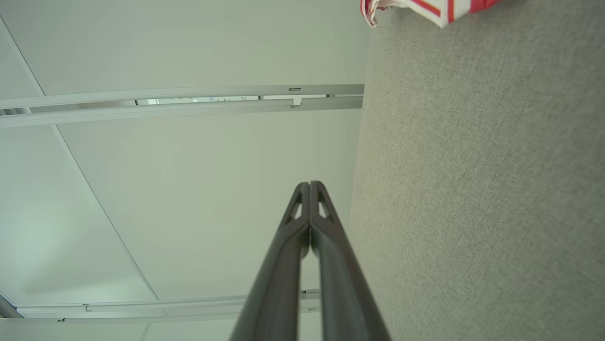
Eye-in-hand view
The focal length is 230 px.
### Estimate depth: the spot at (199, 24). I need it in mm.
Depth: 606 mm.

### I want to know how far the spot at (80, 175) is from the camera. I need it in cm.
It's about 78.8 cm away.

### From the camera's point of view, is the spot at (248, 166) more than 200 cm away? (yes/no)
no

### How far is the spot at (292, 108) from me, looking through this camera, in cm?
I'd estimate 73.7 cm.

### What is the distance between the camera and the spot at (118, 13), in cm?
Roughly 57.7 cm from the viewpoint.

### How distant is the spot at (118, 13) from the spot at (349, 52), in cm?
I get 62.1 cm.

